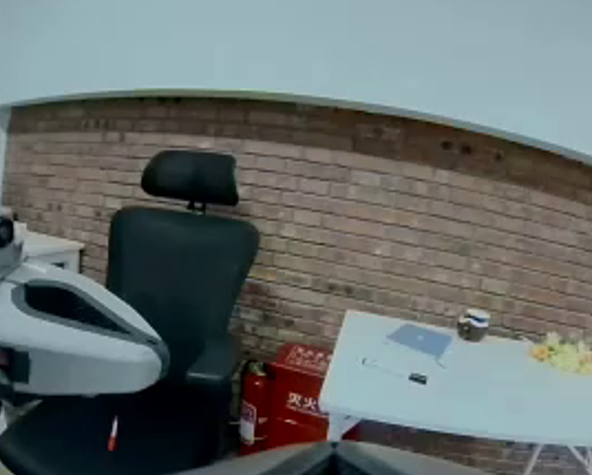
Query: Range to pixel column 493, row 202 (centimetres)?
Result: 108.6
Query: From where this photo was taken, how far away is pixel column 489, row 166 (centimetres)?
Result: 108.6
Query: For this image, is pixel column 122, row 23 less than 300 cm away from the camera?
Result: yes
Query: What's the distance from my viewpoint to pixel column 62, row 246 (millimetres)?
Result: 1416
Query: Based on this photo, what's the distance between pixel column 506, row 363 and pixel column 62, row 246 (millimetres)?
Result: 1801
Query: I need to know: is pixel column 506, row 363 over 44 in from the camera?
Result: no
